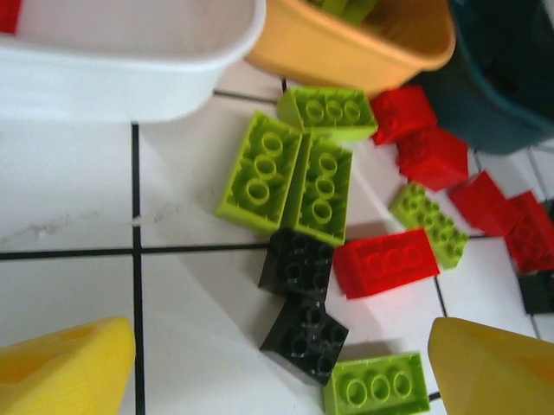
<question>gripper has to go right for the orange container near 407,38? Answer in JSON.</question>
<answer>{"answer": true}</answer>
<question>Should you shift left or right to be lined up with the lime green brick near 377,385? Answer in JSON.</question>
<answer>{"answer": "right"}</answer>
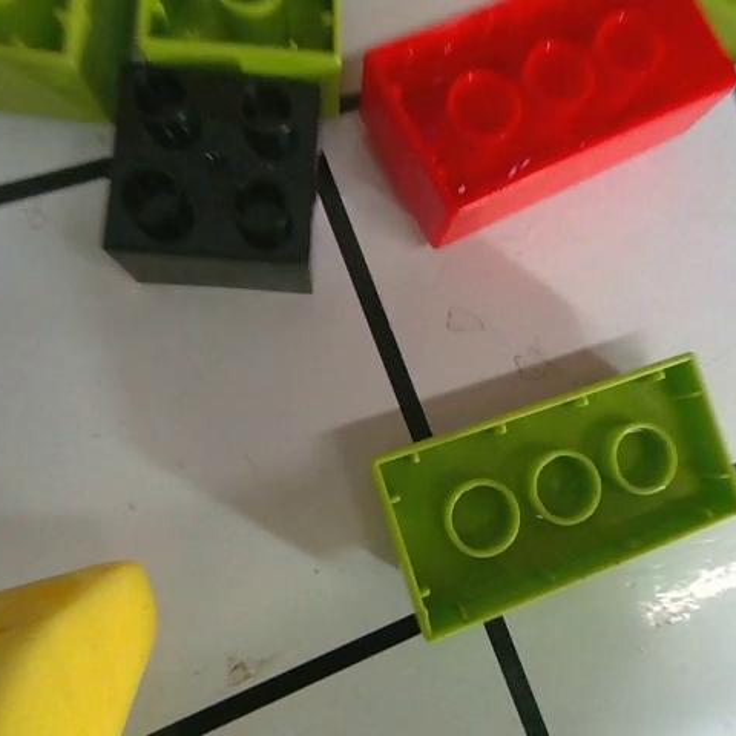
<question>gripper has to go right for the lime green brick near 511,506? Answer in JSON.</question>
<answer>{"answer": true}</answer>
